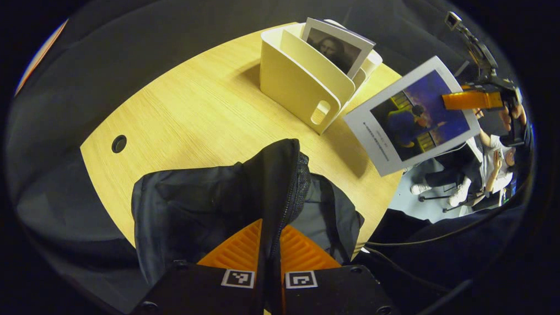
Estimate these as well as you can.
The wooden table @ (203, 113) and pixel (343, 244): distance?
About 47.7 cm.
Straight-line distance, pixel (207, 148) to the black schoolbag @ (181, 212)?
About 17.7 cm.
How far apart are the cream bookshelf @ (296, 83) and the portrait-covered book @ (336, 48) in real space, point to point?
About 14.5 cm.
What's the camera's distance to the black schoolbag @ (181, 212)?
About 27.9 cm.
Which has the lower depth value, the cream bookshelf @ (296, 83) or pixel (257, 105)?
The cream bookshelf @ (296, 83).
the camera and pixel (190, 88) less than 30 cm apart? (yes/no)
No.
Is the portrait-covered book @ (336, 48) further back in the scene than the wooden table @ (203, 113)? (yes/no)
No.
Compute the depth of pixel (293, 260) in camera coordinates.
About 8.4 cm.
